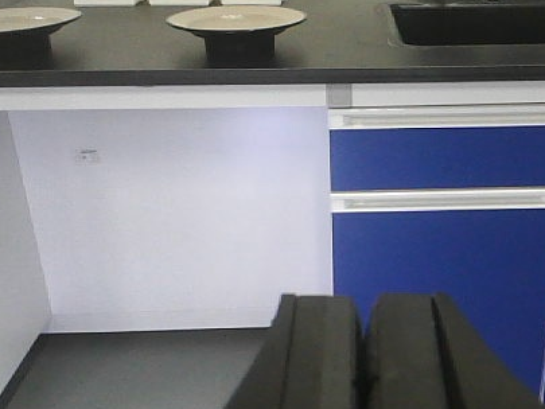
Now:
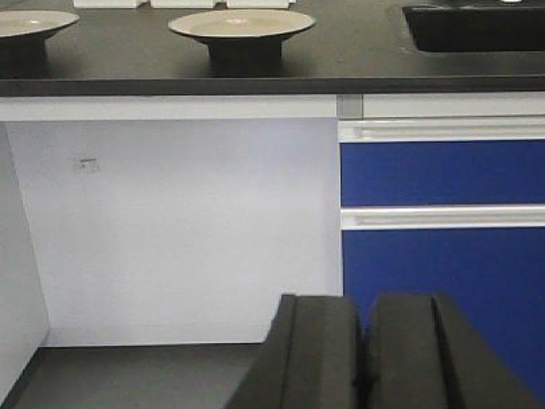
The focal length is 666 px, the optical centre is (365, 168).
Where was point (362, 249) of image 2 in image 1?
[352, 231]
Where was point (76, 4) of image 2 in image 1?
[76, 2]
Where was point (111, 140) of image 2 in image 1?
[110, 132]
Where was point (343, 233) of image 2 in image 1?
[333, 216]
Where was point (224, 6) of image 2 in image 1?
[219, 3]
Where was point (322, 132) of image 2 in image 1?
[312, 120]
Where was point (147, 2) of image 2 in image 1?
[145, 0]
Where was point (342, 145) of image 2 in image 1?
[332, 133]
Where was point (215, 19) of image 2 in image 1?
[211, 15]
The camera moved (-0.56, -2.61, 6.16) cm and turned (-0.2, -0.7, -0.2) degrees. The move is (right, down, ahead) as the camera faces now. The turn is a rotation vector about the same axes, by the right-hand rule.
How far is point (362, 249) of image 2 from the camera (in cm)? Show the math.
In image 1: (352, 231)
Lens distortion: small
Without the rotation = (352, 231) rotated by (0.2, 0.7, 0.2) degrees = (360, 229)
Disparity in y = 229 − 249 = -20 px
Pixels from centre = 229 − 168 = 61 px
Depth = (focal length × move down − pixels from centre × move ahead) / disparity = (666 × (-2.61) − 61 × 6.16) / (-20) = (-1738.26 − 375.76) / (-20) = -2114.02 / (-20) = 105.7 cm
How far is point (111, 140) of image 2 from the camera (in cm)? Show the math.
In image 1: (110, 132)
Lens distortion: small
Without the rotation = (110, 132) rotated by (0.2, 0.7, 0.2) degrees = (119, 129)
Disparity in y = 129 − 140 = -11 px
Pixels from centre = 129 − 168 = -39 px
Depth = (focal length × move down − pixels from centre × move ahead) / disparity = (666 × (-2.61) − (-39) × 6.16) / (-11) = (-1738.26 − (-240.24)) / (-11) = -1498.02 / (-11) = 136.2 cm
